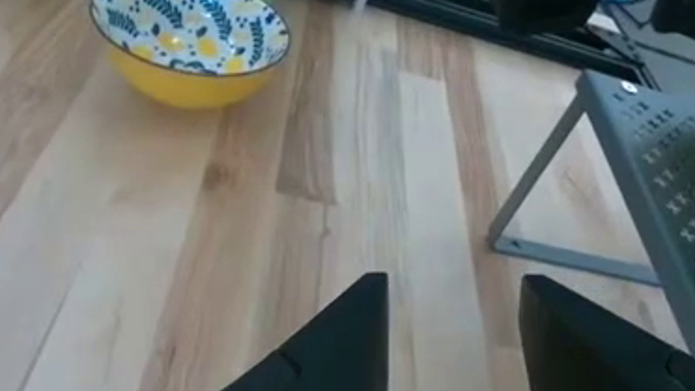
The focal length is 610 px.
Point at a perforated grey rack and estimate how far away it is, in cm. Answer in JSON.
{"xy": [675, 173], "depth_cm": 28.0}
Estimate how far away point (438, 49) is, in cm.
58.5
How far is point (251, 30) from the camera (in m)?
0.43
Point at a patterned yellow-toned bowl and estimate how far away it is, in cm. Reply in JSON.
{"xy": [193, 30], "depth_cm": 43.3}
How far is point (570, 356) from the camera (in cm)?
8.2
